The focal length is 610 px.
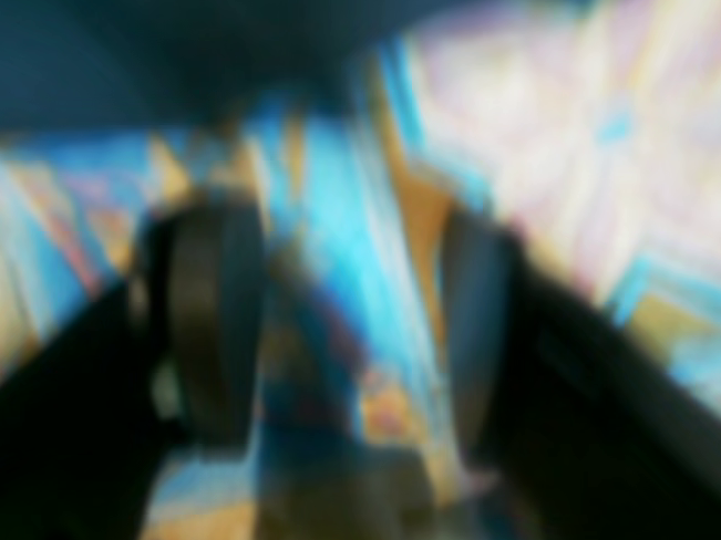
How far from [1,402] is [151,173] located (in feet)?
0.260

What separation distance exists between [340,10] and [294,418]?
0.086 meters

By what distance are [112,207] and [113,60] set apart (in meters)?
0.033

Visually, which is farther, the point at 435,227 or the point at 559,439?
the point at 435,227

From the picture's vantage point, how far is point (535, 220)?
11.6cm

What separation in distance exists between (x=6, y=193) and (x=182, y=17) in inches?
2.43

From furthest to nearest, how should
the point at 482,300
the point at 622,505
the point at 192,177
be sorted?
the point at 192,177
the point at 482,300
the point at 622,505

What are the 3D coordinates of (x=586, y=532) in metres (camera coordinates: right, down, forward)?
(0.028, 0.033, 0.076)

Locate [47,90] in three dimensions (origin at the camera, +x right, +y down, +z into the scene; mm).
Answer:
(-74, -42, 141)

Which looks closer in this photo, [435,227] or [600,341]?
[600,341]

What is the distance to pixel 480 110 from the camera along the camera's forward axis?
11.7 centimetres

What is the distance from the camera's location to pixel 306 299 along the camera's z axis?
12.9 centimetres

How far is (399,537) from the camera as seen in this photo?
12.6 cm

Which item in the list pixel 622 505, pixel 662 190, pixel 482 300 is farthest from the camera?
pixel 662 190

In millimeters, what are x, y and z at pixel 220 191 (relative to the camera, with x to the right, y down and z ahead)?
(-31, -17, 132)

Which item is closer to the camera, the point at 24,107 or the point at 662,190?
the point at 662,190

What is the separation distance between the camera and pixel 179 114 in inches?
5.24

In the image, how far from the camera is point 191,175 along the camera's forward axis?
13.3cm

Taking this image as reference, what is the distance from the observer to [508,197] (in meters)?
0.117

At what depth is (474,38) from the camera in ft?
0.383

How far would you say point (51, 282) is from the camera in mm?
144

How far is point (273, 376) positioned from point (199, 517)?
0.128ft
